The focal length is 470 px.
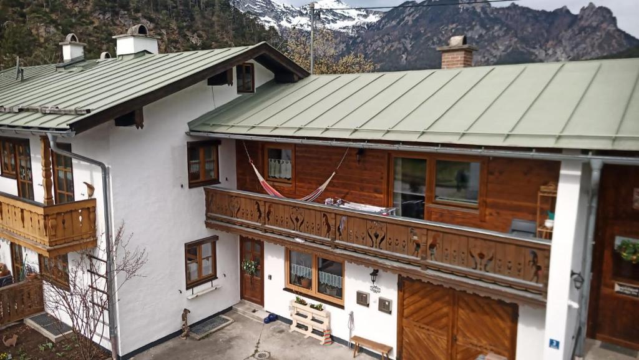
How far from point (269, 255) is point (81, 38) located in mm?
48472

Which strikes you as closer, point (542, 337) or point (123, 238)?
point (542, 337)

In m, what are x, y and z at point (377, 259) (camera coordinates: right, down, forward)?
(1.40, 1.92, 11.44)

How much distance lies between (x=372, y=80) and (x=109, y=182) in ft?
27.6

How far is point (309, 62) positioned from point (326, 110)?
29173mm

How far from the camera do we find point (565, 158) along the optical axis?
28.3ft

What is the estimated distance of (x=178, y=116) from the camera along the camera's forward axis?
14.1 m

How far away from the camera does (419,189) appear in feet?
39.3

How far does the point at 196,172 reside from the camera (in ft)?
48.6

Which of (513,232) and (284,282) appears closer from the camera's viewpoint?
(513,232)

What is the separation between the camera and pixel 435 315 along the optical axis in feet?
39.4

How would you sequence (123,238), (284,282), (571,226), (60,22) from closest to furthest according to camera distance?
(571,226)
(123,238)
(284,282)
(60,22)

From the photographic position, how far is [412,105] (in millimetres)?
12414

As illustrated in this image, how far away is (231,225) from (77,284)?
4.81m

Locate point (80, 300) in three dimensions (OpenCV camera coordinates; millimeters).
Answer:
(-6040, 3040, 11930)

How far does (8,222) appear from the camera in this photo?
13.3 metres

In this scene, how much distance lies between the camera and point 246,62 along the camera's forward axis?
54.0ft

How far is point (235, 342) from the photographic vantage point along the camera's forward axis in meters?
14.2

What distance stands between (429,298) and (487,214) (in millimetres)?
2730

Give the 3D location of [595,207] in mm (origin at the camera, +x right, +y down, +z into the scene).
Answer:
(5186, 511, 8875)

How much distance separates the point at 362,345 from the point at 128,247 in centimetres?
702

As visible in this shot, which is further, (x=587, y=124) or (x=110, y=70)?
(x=110, y=70)

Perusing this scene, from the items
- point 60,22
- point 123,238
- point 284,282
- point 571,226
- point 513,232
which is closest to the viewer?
point 571,226
